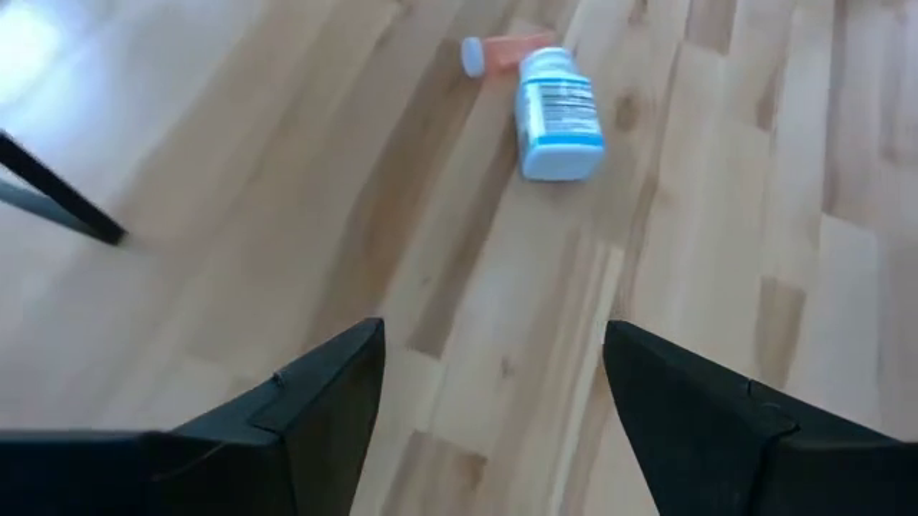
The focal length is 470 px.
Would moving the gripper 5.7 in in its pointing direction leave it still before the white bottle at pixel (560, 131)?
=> Yes
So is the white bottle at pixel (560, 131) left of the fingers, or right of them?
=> Right
